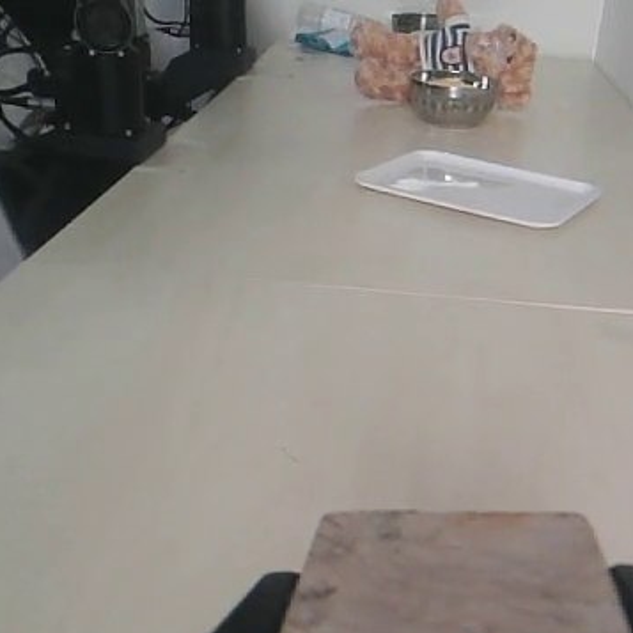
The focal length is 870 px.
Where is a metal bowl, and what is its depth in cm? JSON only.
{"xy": [456, 98], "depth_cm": 131.0}
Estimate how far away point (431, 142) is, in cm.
122.0
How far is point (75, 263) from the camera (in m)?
0.77
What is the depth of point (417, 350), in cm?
68.3
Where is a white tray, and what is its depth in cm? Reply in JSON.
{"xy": [477, 187], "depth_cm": 105.9}
